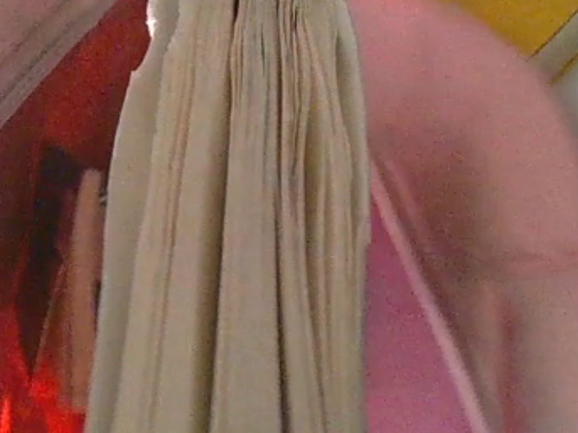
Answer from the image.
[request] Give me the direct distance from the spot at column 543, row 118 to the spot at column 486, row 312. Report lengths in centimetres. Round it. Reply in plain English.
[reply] distance from the spot at column 543, row 118 to the spot at column 486, row 312 is roughly 7 cm
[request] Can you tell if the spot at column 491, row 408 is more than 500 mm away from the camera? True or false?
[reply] False
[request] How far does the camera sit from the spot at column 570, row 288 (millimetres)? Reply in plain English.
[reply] The camera sees the spot at column 570, row 288 at a depth of 229 mm.
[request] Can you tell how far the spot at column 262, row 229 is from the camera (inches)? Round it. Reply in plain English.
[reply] Relative to the camera, the spot at column 262, row 229 sits at a depth of 3 in.
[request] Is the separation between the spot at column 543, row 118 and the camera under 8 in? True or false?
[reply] False
